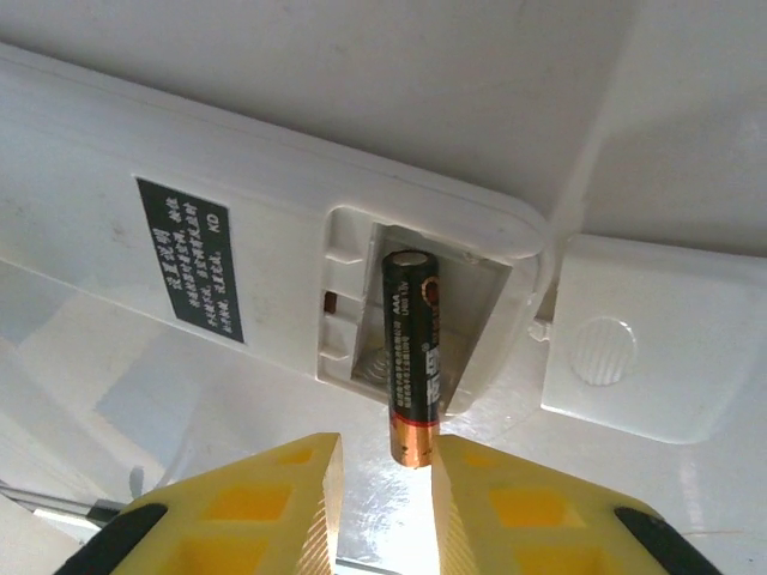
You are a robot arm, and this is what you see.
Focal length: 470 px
1. Which direction, left or right, is a sideways-moving arm going if it passes over the remote control at pixel <180, 156> before the battery at pixel <411, 347>?
Right.
2. If tape were laid horizontally from the left edge of the picture, which would it reach using less tape, the remote control at pixel <180, 156> or the battery at pixel <411, 347>?
The remote control.
3. Sweeping a ruler's edge top-to-bottom across the picture, which object does it meet first, the battery at pixel <411, 347> or the remote control at pixel <180, 156>?
The remote control.
4. Suppose a haze effect is added that grows stronger toward the bottom of the picture; which of the battery at pixel <411, 347> or the remote control at pixel <180, 156> looks hazier?
The battery.
